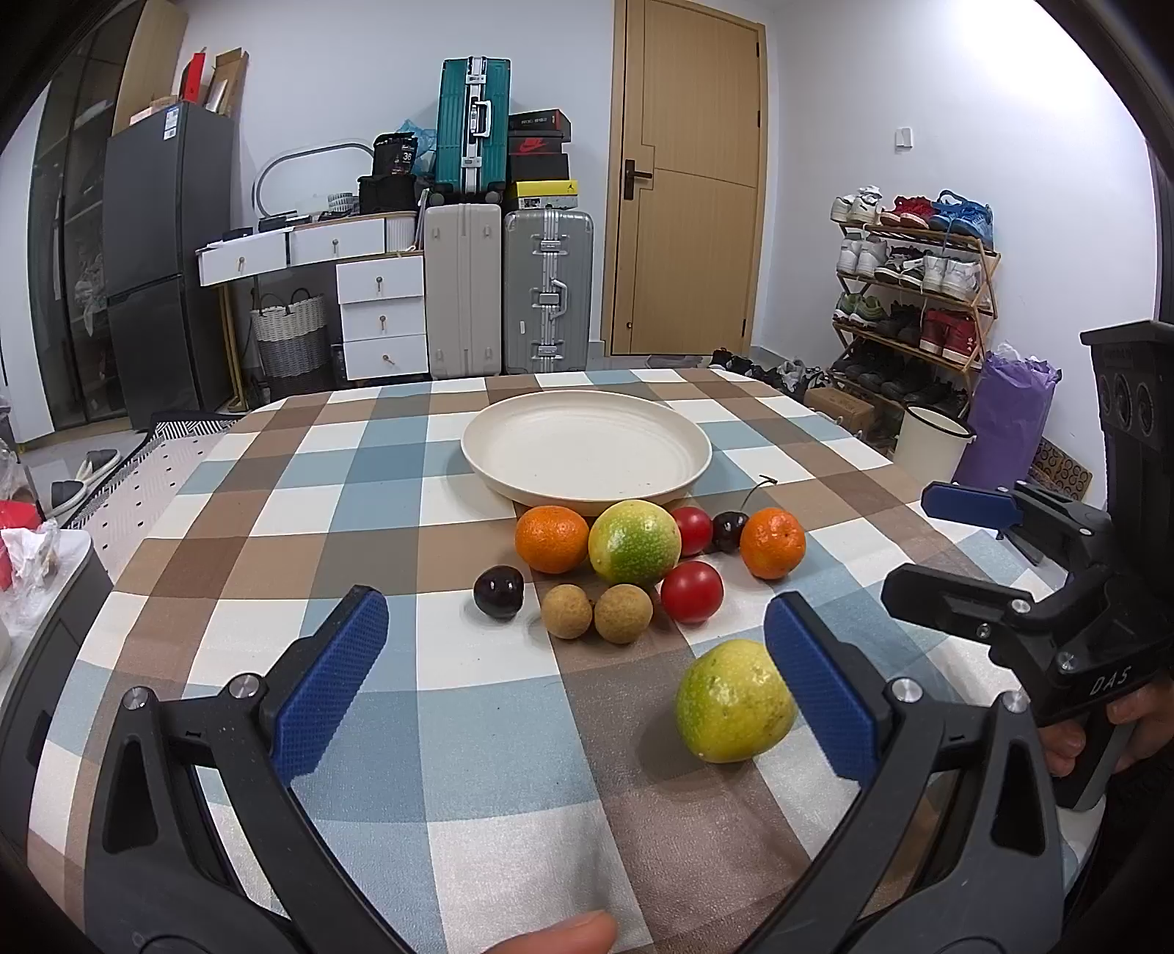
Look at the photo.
<question>Can I get the width of the small brown round fruit at 625,607? No need to be exact.</question>
<answer>0.03 m</answer>
<question>what is distance of the big green-yellow fruit at 735,707 to the camera
No need to be exact.</question>
<answer>0.15 m</answer>
<question>what is distance of the small brown round fruit at 625,607 to the camera
No need to be exact.</question>
<answer>0.23 m</answer>
